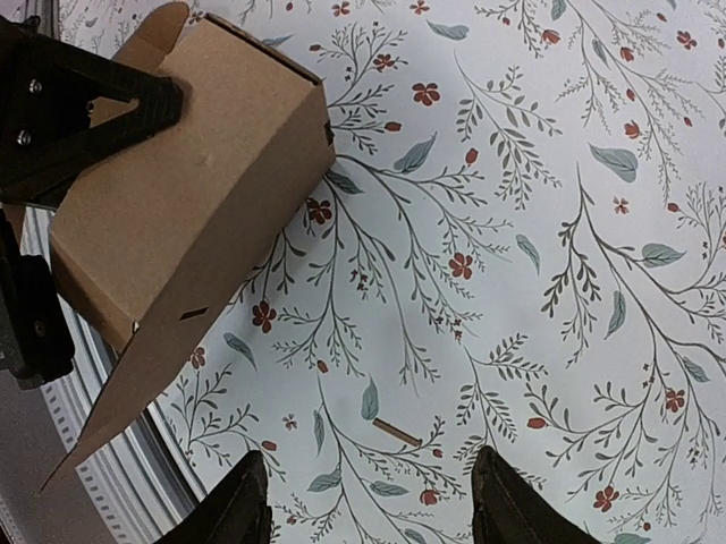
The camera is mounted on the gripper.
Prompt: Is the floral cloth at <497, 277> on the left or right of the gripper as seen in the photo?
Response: right

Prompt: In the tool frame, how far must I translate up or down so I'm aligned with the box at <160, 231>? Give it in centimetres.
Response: up: 4.7 centimetres

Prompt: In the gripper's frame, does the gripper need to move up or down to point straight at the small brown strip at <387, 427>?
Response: down

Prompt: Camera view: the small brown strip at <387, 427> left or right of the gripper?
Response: right

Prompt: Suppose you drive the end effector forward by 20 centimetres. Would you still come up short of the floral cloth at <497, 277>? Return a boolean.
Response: false

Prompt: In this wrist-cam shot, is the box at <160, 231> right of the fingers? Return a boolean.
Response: false

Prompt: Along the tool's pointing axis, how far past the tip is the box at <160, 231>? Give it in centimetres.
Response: 5.7 centimetres

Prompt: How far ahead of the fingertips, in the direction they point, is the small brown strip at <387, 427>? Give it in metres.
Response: 0.095 metres

